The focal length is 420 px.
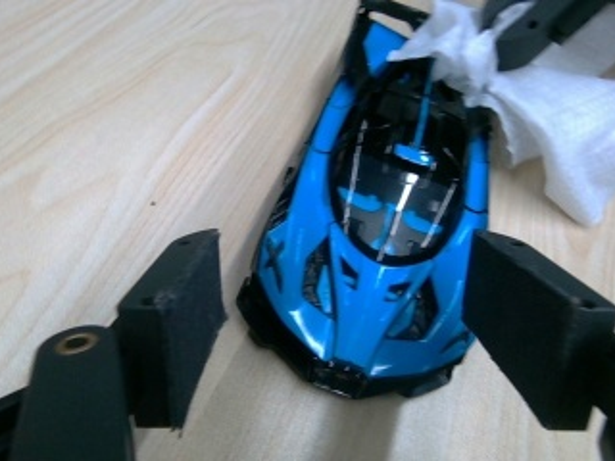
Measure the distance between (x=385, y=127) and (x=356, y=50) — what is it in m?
0.039

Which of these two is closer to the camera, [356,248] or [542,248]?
[356,248]

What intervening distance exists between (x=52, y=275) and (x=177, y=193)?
0.150 feet

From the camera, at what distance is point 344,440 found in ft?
0.367

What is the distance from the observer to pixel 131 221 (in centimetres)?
13.6

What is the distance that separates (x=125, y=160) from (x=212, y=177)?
3.1 cm

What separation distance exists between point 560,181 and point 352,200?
91mm

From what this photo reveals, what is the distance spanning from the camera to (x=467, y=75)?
0.144 m

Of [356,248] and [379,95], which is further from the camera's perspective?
[379,95]

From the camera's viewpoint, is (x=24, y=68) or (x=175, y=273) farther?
(x=24, y=68)

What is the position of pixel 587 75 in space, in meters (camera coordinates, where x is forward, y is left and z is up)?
(0.165, -0.112, 0.062)

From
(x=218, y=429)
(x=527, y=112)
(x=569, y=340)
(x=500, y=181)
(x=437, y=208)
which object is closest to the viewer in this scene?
(x=569, y=340)

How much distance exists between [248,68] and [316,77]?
1.20 inches

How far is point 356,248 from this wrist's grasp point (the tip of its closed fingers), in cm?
0.6

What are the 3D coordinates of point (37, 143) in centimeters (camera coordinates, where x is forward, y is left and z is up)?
(14.5, 9.5, 3.1)

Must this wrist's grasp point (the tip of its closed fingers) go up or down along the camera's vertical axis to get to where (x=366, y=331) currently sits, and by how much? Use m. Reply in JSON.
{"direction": "down", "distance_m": 0.019}

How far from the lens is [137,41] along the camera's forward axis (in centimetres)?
18.2

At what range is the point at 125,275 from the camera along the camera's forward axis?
0.126 meters

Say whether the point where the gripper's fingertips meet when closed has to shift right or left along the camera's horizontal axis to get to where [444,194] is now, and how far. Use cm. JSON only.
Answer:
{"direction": "right", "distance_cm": 3.4}

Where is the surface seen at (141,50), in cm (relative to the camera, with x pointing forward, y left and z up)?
(17.9, 7.2, 7.8)

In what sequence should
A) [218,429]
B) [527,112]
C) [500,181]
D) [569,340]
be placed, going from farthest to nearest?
[500,181] > [527,112] > [218,429] > [569,340]

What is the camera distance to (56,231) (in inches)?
5.10

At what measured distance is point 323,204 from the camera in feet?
0.402

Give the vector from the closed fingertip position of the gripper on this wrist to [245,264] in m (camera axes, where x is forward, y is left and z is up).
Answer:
(0.021, 0.030, -0.003)

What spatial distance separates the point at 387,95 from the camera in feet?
0.470

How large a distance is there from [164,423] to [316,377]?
0.047 m

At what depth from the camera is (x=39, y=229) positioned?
12.9 centimetres
